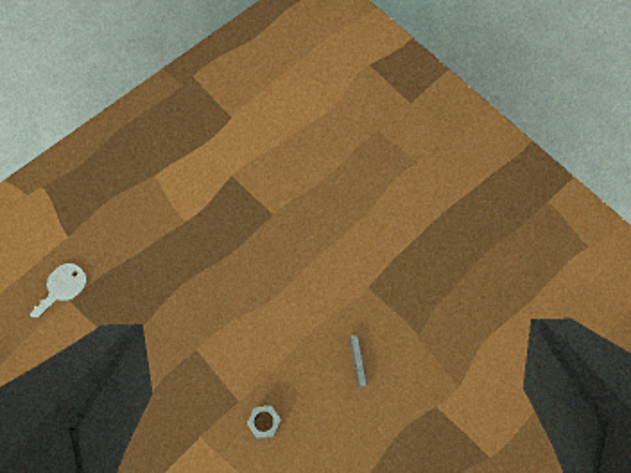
am i right that point (101, 115) is further from camera than the nut located at (253, 421)
(Y/N)
Y.
Checking: how far is the key located at (61, 287) from my camera right now?
Estimated at 43.2 cm.
how far away is point (336, 461) from the camera in this shot
Approximately 39.0 cm.
For this image, is the camera closer to point (36, 11) or not, when compared with point (83, 300)? (Y/N)
N.
For this image, determine the depth of point (165, 94).
Depth: 49.2 cm.
Does point (176, 205) lie beyond 80 cm of the camera? (Y/N)
N.
